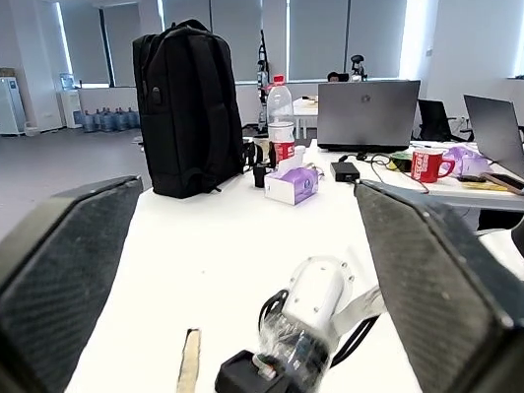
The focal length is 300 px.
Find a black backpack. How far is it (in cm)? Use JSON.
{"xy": [162, 62], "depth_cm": 67.2}
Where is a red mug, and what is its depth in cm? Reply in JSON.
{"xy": [426, 159], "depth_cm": 87.7}
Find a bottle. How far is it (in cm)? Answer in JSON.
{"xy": [280, 111], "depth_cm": 86.6}
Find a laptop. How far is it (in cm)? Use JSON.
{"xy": [365, 116], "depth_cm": 110.3}
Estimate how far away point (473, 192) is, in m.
0.82
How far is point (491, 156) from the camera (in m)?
0.98
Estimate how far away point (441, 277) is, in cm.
5.7
